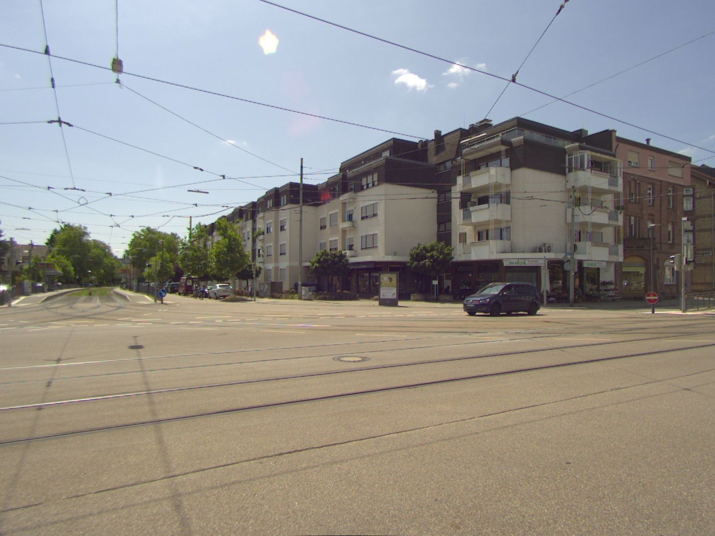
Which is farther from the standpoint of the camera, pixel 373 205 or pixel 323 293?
pixel 373 205

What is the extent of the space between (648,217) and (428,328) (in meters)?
40.9

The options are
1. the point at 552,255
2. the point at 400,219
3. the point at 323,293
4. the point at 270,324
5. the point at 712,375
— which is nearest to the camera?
the point at 712,375

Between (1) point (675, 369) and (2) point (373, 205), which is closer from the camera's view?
(1) point (675, 369)

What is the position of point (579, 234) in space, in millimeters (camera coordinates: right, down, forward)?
(18973, -2766, 38063)

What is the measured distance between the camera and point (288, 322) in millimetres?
15218

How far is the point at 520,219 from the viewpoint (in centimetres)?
3423

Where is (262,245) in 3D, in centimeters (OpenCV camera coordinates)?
(-1194, -272, 5525)

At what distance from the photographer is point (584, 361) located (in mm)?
8310

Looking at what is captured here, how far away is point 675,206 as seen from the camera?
46.7m

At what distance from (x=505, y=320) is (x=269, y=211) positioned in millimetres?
40959

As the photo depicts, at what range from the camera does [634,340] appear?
1148cm

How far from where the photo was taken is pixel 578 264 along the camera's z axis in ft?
124

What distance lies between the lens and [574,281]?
3806cm

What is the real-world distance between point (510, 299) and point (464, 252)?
587 inches

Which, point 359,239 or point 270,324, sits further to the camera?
point 359,239

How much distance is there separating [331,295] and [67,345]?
28581 millimetres

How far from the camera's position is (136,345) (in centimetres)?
919

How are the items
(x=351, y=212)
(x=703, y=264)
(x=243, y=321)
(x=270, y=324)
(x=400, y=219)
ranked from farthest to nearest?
(x=703, y=264), (x=351, y=212), (x=400, y=219), (x=243, y=321), (x=270, y=324)

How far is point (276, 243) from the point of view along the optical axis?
52525 mm

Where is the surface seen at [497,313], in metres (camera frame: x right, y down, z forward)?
(6.56, 2.05, 20.84)

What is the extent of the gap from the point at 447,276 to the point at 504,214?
852cm

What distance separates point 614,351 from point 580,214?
82.5 feet
